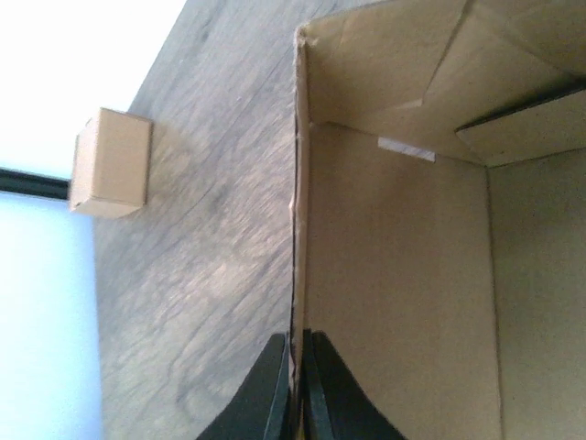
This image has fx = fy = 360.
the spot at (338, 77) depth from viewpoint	3.8 inches
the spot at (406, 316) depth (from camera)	5.2 inches
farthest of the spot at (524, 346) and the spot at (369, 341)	The spot at (524, 346)
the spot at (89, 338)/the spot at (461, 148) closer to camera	The spot at (461, 148)
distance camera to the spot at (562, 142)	5.2 inches
